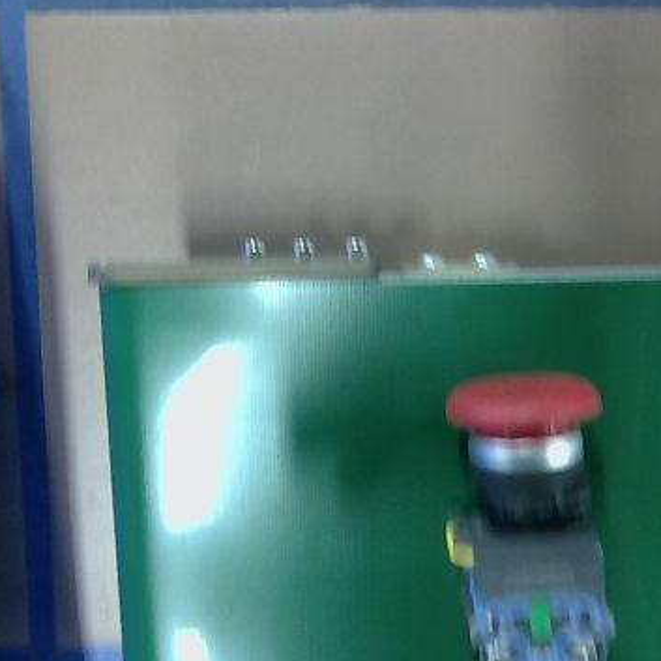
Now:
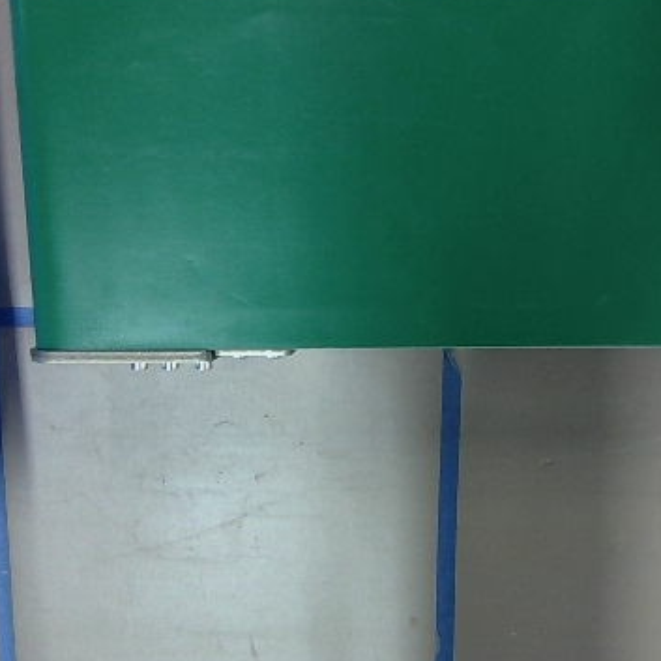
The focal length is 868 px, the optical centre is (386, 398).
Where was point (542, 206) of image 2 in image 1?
out of view
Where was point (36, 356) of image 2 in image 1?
out of view
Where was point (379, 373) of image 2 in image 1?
out of view
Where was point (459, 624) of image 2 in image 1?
out of view
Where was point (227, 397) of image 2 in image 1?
out of view
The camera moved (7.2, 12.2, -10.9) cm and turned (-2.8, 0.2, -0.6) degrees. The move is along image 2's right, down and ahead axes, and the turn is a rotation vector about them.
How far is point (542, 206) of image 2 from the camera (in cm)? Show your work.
Same point in image 1: out of view, so can't triangulate
Depth by eye ≈ 36.3 cm
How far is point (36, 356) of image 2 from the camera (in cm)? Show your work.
Same point in image 1: out of view, so can't triangulate
Depth by eye ≈ 37.4 cm
